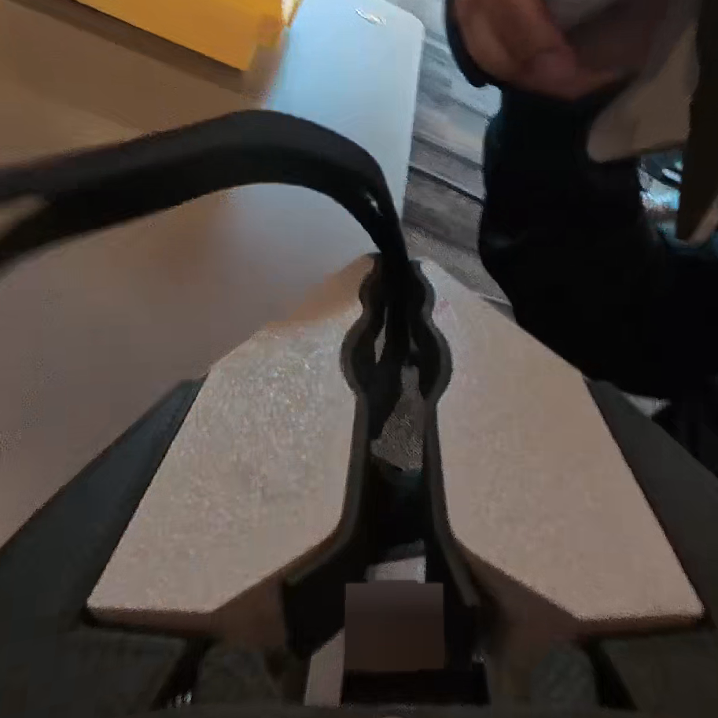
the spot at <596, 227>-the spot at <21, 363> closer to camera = the spot at <21, 363>
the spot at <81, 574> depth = 7.2 cm
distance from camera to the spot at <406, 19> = 72.2 cm
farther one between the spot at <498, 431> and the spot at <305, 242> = the spot at <305, 242>
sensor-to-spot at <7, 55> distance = 38.6 cm
